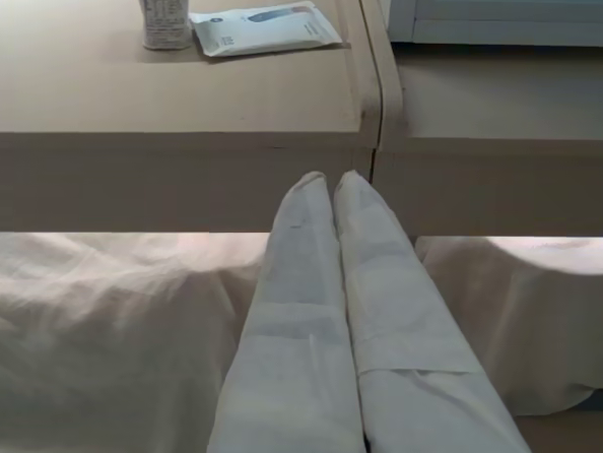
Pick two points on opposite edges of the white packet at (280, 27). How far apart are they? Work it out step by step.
Actual size: about 12.1 cm
Endpoints: (198, 36), (329, 22)
Apparent size = sqrt((329 - 198)^2 + (36 - 22)^2) = 132 px
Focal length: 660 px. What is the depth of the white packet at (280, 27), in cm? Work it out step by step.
Distance = focal length * actual size / apparent size = 660 * 12.1 / 132 = 60.5 cm
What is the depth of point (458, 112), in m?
0.501
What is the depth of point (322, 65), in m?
0.553
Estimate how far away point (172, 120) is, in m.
0.486
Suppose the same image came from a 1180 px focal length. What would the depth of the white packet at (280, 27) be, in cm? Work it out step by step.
Distance = focal length * actual size / apparent size = 1180 * 12.1 / 132 = 108.2 cm
